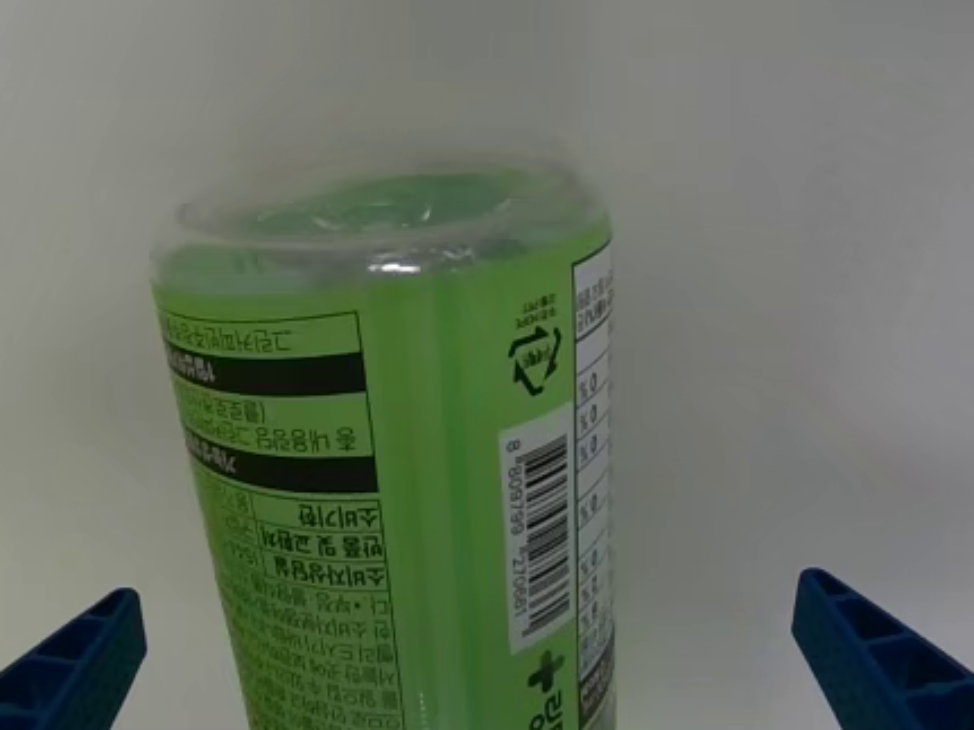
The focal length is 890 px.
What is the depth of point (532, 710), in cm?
12.4
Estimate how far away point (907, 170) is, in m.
0.127
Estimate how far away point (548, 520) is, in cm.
11.5
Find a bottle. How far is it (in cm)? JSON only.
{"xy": [416, 622], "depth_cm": 11.2}
